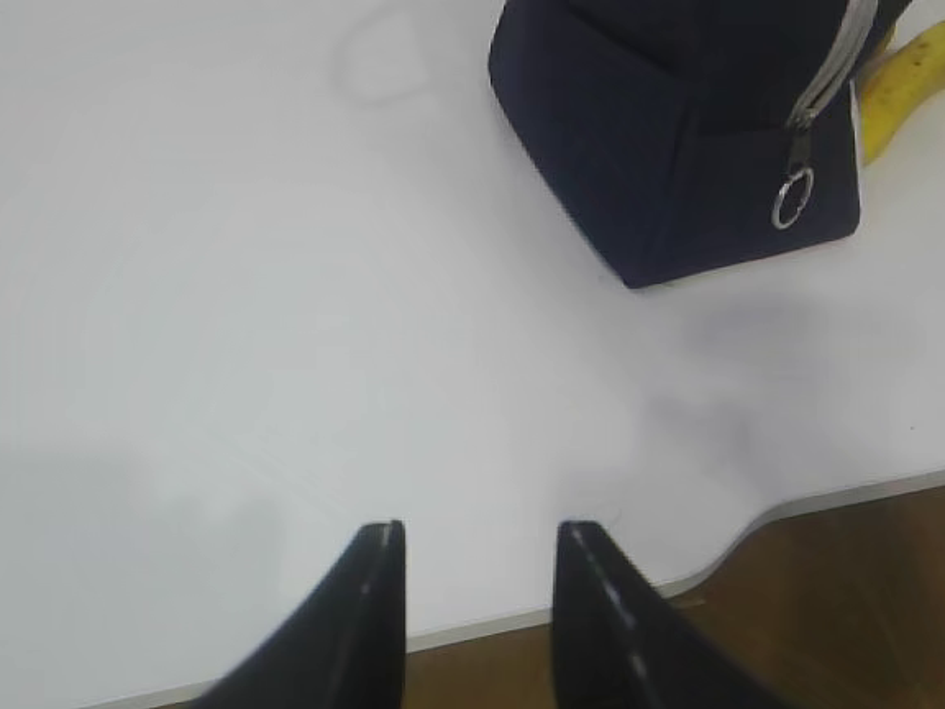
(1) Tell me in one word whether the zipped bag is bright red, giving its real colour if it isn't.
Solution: Navy
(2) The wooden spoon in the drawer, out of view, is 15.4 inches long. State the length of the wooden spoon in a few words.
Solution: 15.4 inches long
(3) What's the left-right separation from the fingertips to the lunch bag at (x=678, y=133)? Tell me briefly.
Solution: 9.4 centimetres to the right, roughly.
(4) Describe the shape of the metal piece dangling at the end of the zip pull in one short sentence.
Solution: It is a round, open ring.
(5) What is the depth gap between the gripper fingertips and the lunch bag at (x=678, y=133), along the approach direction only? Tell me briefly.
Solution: Close to 28.7 centimetres.
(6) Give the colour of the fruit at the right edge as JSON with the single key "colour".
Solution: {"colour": "yellow"}
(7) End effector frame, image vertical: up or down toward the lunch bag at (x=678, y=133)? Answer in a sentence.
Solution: Shift up, then it points at the lunch bag at (x=678, y=133).
